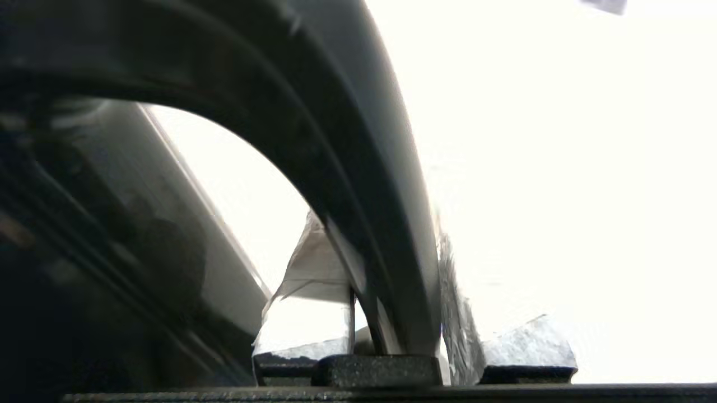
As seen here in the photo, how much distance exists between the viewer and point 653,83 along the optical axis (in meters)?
0.344

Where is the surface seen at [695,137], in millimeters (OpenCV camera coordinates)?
(299, -57, 320)

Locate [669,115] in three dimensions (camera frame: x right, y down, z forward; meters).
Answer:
(0.284, -0.079, 0.329)

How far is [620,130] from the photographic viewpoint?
12.74 inches

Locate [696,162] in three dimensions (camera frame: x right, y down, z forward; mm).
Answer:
(290, -34, 310)

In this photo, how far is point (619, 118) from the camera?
0.328m

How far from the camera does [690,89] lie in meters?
0.341

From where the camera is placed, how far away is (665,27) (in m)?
0.372

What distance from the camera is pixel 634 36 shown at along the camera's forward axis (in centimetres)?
36.6

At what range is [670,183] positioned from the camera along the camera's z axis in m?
0.300

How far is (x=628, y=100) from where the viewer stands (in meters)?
0.336

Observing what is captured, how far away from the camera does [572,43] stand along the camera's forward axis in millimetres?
358
